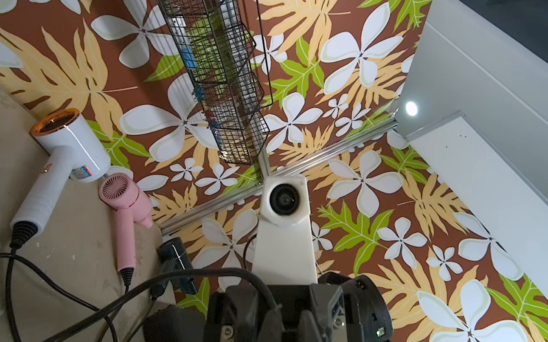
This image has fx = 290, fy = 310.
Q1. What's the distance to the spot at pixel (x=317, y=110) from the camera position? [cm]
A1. 89.2

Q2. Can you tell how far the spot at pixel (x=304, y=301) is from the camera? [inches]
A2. 7.2

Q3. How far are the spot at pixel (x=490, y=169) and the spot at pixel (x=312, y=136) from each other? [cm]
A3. 66.9

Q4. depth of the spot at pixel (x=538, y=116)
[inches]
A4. 63.3

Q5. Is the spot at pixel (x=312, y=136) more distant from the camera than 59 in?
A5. Nope.

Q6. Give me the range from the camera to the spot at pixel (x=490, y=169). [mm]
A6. 1005

